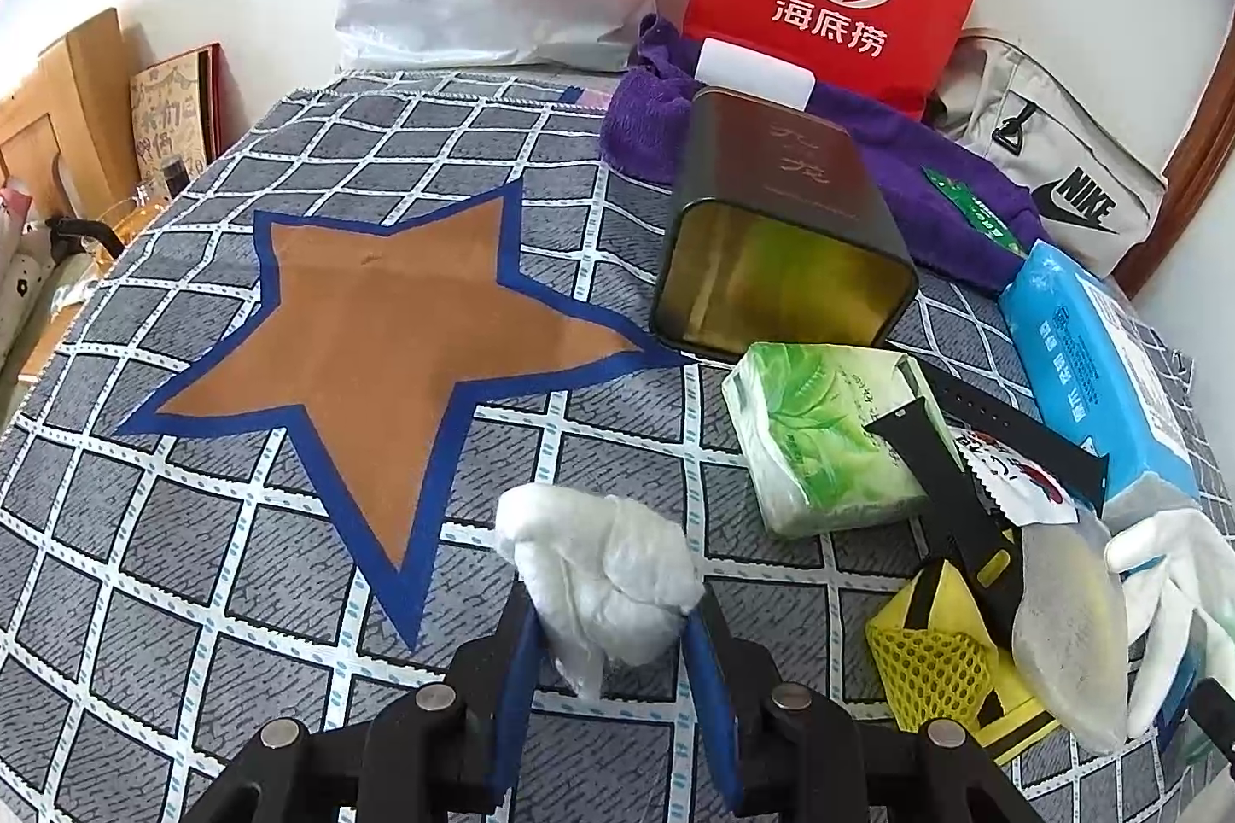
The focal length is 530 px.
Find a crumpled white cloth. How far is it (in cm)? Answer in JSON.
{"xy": [602, 569], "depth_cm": 10.8}
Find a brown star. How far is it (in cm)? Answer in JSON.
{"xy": [373, 334], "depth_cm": 16.2}
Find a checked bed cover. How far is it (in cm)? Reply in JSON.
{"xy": [191, 555], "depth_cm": 11.4}
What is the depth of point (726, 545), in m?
0.143
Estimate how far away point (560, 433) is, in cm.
15.4
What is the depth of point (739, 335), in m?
0.174
